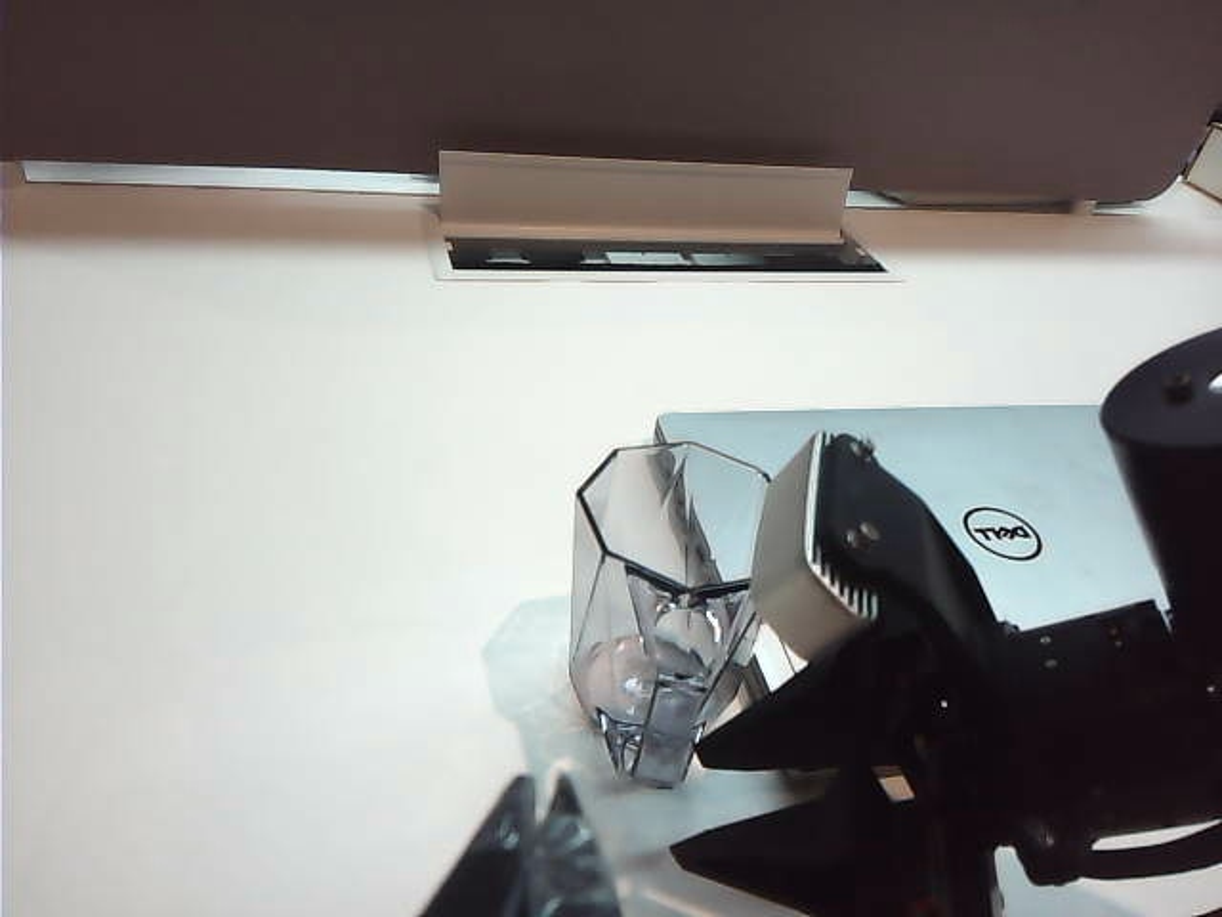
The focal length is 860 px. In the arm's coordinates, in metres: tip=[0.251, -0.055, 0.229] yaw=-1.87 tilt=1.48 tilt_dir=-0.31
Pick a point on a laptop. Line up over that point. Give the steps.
Laptop: pixel (993, 518)
Going straight down, the gripper lands: below the picture
Offset right in the picture: about 0.220 m
Offset up in the picture: about 0.310 m
Picture right, in the arm's axes = (cos(yaw), sin(yaw)) = (cos(-1.87), sin(-1.87)) = (-0.295, -0.956)
Picture up, in the arm's axes = (-sin(yaw), cos(yaw)) = (0.956, -0.295)
Move = offset right * picture right + offset up * picture up = 0.220 * (-0.295, -0.956) + 0.310 * (0.956, -0.295) = (0.231, -0.302) m
Target = tip + move = (0.251, -0.055) + (0.231, -0.302) = (0.482, -0.357) m
Length of the move = sqrt(0.231^2 + (-0.302)^2) = 0.380 m
Already lined up (within 0.02 m)? 0.380 >= 0.02, so no
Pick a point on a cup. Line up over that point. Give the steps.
Cup: pixel (659, 612)
Going straight down, the gripper lands: below the picture
Offset right in the picture: about 0.030 m
Offset up in the picture: about 0.146 m
Picture right, in the arm's axes = (cos(yaw), sin(yaw)) = (cos(-1.87), sin(-1.87)) = (-0.295, -0.956)
Picture up, in the arm's axes = (-sin(yaw), cos(yaw)) = (0.956, -0.295)
Move = offset right * picture right + offset up * picture up = 0.030 * (-0.295, -0.956) + 0.146 * (0.956, -0.295) = (0.131, -0.072) m
Target = tip + move = (0.251, -0.055) + (0.131, -0.072) = (0.382, -0.127) m
Length of the move = sqrt(0.131^2 + (-0.072)^2) = 0.149 m
Already lined up (within 0.02 m)? 0.149 >= 0.02, so no
